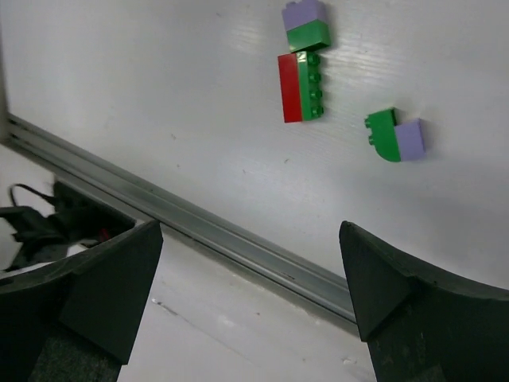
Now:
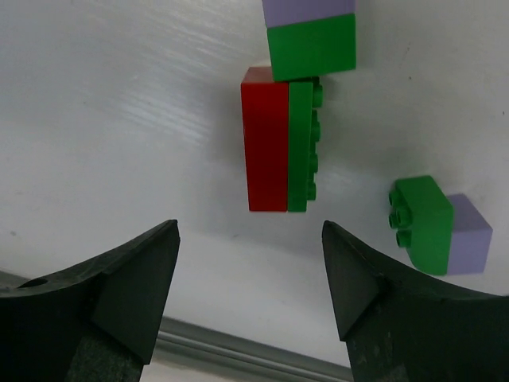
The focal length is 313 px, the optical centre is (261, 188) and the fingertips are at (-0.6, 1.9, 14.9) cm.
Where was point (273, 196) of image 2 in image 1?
[295, 113]
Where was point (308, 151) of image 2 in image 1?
[309, 93]
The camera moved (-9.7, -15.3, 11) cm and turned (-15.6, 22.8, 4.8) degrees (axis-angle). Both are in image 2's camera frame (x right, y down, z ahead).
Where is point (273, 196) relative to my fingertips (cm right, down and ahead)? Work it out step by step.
In image 1: (295, 113)
Lens distortion: small
Corrected for the turn = (295, 113) rotated by (15.6, -22.8, -4.8) degrees = (152, 10)
Shift in y = 10 - 196 = -186 px
Pixels from centre = 10 - 188 = -178 px
Depth = (focal length * move down - pixels from centre * move ahead) / shift = (313 * (-15.3) - (-178) * 11) / (-186) = (-4788.9 - (-1958)) / (-186) = -2830.9 / (-186) = 15.2 cm
Right of the camera = (x - centre x) * depth / focal length = (273 - 261) * 15.2 / 313 = 0.6 cm
Down from the camera = (y - centre y) * depth / focal length = (196 - 188) * 15.2 / 313 = 0.4 cm
From the fingertips = (right, down, depth) - fingertips = (0.6, 0.4, 15.2) - (-0.6, 1.9, 14.9) = (1.2, -1.5, 0.3) cm
Would the fingertips close on that exact spot? maybe
